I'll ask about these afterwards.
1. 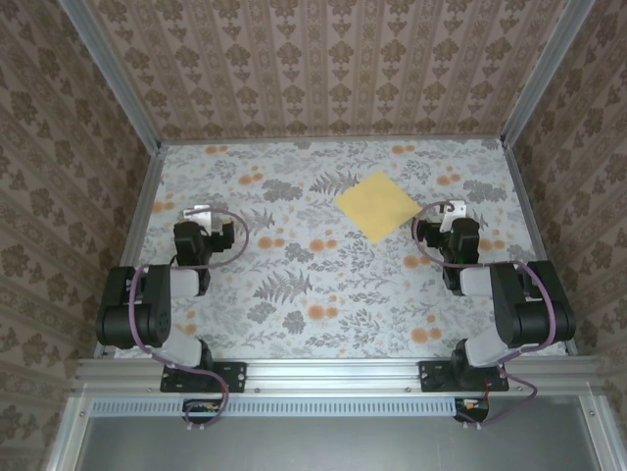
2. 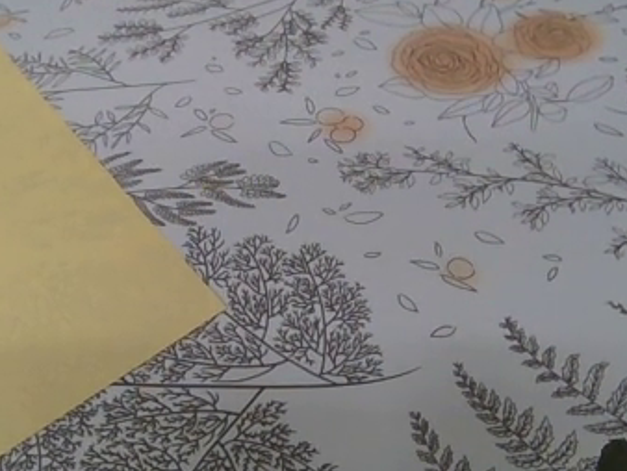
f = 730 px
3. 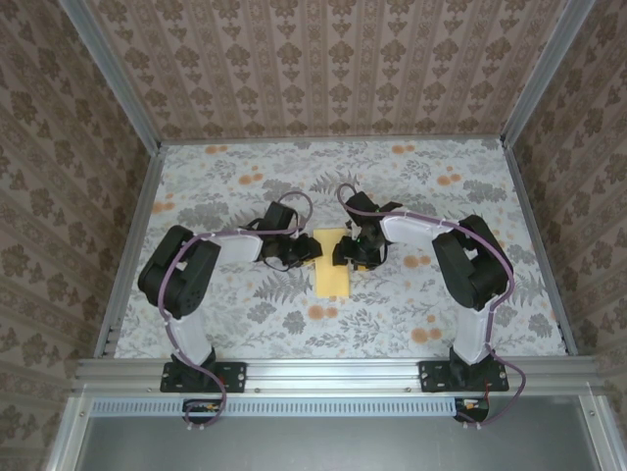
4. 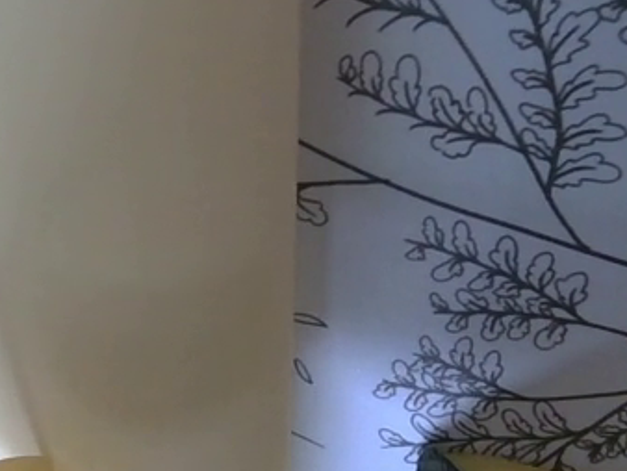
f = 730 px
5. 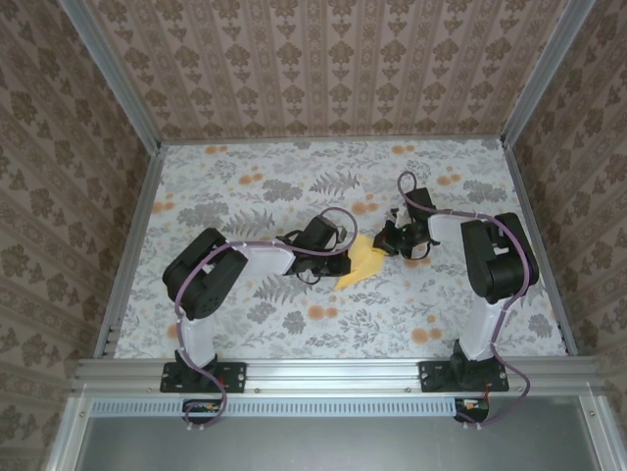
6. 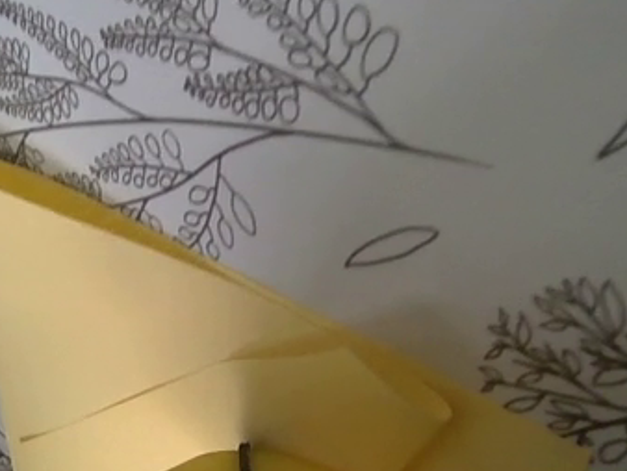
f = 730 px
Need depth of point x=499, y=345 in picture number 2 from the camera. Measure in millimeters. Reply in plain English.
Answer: It's 194 millimeters away.
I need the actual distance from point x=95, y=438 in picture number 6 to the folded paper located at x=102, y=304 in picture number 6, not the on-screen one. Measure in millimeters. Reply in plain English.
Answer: Looks like 30 millimeters.
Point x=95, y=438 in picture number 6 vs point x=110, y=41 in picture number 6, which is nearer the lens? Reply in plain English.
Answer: Point x=110, y=41 in picture number 6 is nearer the lens.
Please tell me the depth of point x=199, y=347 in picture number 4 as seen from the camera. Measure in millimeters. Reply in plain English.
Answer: Maybe 89 millimeters.
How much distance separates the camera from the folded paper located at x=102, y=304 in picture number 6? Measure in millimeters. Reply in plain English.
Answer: Maybe 98 millimeters.
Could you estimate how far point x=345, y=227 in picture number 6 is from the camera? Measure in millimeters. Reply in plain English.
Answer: That's 70 millimeters.
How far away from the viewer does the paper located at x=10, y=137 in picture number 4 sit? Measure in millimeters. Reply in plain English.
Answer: It's roughly 79 millimeters from the lens.
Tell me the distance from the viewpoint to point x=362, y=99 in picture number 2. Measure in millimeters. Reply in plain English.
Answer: Maybe 255 millimeters.
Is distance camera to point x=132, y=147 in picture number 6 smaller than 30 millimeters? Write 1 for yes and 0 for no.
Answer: 0
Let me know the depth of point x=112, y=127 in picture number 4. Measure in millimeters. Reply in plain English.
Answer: The camera is 76 millimeters from point x=112, y=127 in picture number 4.
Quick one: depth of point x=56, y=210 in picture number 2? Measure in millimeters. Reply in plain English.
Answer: About 221 millimeters from the camera.
